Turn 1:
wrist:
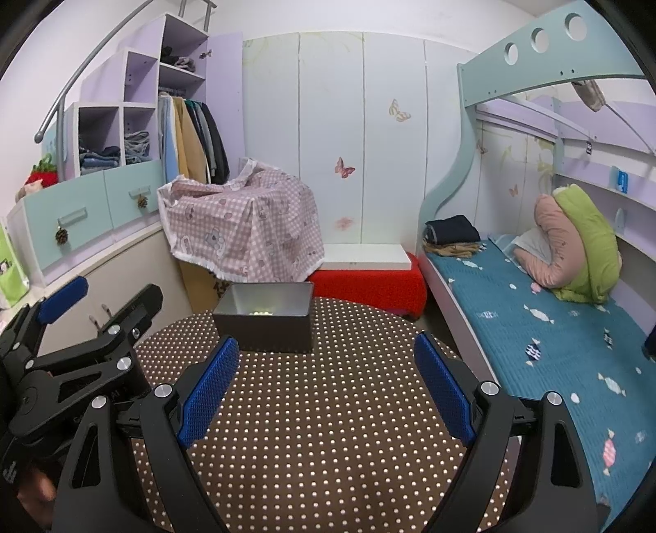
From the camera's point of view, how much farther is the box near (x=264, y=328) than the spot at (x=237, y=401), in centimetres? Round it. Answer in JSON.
{"estimate_cm": 6}

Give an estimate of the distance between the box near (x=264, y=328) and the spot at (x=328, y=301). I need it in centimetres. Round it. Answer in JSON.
{"estimate_cm": 17}

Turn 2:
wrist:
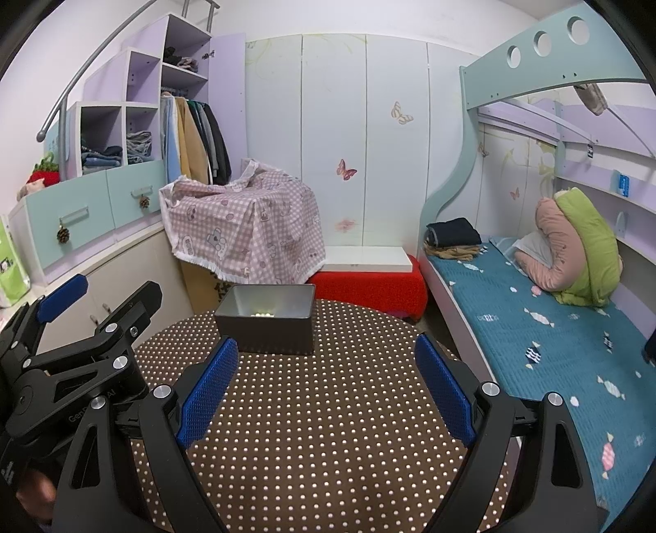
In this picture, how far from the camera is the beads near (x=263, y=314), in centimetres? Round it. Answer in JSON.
{"estimate_cm": 35}

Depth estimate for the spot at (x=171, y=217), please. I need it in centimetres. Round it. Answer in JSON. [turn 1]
{"estimate_cm": 93}

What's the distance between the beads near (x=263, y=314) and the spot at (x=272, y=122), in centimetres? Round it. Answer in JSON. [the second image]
{"estimate_cm": 147}

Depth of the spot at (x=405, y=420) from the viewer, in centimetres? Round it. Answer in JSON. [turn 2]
{"estimate_cm": 25}

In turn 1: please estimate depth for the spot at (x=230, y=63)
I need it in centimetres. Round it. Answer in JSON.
{"estimate_cm": 113}

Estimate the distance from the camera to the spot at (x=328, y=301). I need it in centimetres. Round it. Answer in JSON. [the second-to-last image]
{"estimate_cm": 48}

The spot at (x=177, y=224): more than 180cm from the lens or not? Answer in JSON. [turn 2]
{"estimate": false}

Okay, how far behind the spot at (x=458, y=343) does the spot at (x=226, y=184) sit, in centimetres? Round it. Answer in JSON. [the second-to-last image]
{"estimate_cm": 40}

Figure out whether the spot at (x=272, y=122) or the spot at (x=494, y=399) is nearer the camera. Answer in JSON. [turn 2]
{"estimate": "spot at (x=494, y=399)"}

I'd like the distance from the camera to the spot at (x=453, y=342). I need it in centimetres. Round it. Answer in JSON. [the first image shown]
{"estimate_cm": 130}

